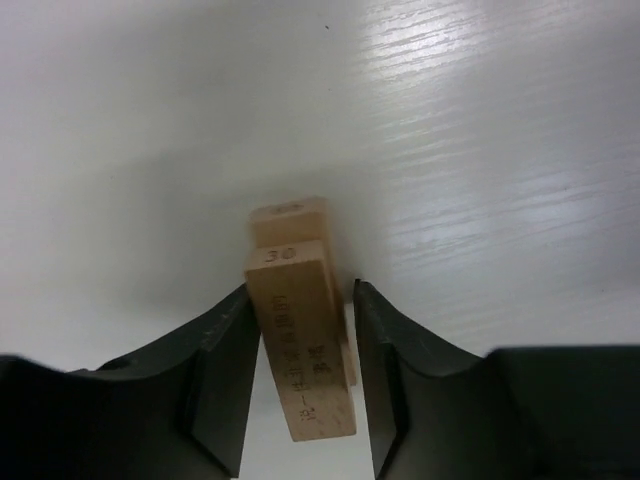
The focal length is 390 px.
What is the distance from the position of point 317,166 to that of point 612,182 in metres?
0.101

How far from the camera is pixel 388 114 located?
4.87 inches

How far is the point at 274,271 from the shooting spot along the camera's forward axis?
0.114m

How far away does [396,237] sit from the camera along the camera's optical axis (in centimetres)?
14.1

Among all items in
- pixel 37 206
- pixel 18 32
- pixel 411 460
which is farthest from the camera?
pixel 37 206

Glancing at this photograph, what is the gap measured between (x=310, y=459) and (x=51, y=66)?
0.627 ft

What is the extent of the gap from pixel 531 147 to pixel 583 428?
0.118m

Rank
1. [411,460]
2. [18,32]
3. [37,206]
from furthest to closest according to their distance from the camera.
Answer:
[37,206] → [18,32] → [411,460]

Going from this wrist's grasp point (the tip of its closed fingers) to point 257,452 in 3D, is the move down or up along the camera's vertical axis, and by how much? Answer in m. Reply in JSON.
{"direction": "down", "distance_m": 0.084}

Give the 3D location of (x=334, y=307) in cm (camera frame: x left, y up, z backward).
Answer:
(-0.3, -2.1, -12.2)

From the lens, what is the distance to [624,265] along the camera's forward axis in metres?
0.146

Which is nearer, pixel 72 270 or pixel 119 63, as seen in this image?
pixel 119 63

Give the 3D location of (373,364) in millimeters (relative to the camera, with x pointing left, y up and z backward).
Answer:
(-11, -27, -84)

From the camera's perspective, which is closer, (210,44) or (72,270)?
(210,44)

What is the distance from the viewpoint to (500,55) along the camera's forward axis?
0.383 ft

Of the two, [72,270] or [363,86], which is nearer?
[363,86]

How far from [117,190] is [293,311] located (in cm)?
7.4

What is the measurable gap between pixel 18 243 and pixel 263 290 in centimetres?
9.8

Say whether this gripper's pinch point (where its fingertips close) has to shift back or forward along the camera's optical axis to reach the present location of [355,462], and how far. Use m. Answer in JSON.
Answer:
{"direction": "forward", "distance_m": 0.041}

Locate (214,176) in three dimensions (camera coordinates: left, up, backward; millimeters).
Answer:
(37, 22, -132)

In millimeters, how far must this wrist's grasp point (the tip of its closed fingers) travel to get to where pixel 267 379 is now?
49

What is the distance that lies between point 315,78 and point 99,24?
2.55 inches

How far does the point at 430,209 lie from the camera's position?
0.137 m

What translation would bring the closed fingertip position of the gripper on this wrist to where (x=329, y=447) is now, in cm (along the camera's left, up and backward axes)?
(-0.9, -8.1, -3.7)

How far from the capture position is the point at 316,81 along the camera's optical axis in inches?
4.72

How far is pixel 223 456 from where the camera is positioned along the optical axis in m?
0.089

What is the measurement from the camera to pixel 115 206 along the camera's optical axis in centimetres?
13.6
